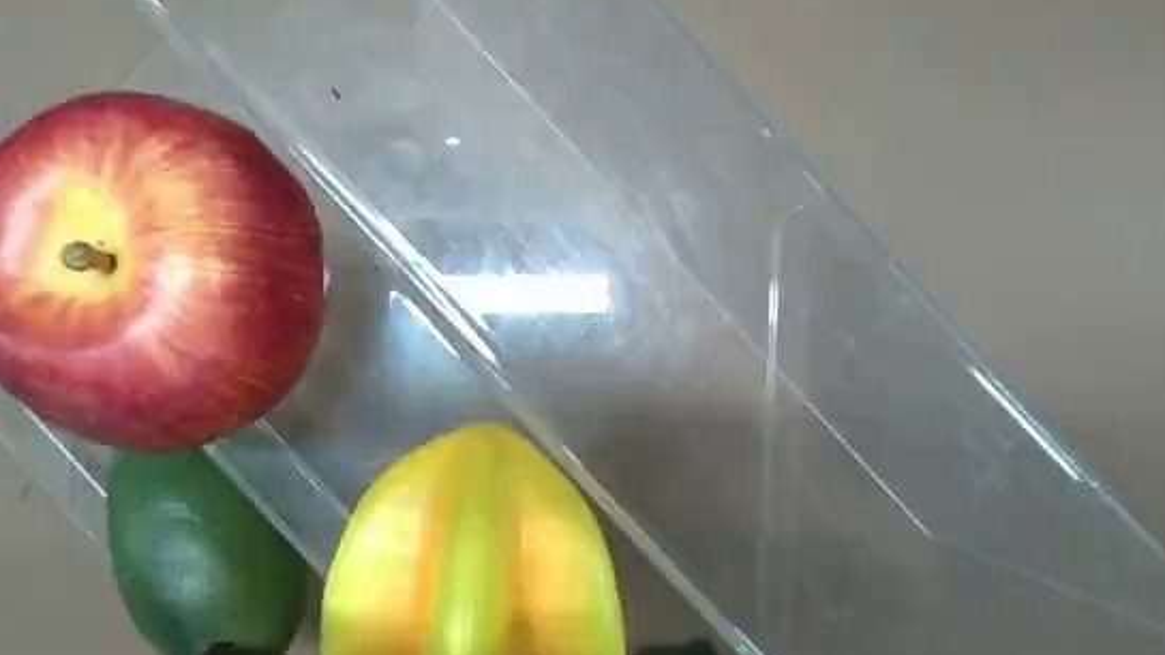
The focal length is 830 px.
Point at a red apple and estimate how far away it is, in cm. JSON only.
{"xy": [133, 245], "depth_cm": 16.5}
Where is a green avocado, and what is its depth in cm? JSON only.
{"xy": [204, 570], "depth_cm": 24.9}
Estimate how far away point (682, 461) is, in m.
0.318
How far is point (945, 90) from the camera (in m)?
0.303
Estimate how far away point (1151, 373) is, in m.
0.305
